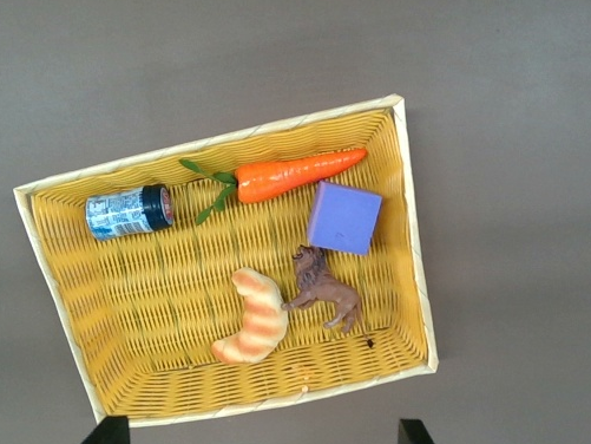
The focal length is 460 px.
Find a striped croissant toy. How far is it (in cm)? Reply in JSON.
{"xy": [266, 320], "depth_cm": 51.1}
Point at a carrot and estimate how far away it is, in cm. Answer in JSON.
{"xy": [263, 181], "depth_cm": 47.3}
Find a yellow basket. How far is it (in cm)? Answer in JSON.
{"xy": [145, 301], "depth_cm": 54.0}
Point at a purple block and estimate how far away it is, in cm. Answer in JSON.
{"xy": [345, 210], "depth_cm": 45.5}
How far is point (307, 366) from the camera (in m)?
0.528
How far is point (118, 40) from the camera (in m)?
0.478
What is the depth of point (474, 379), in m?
0.566
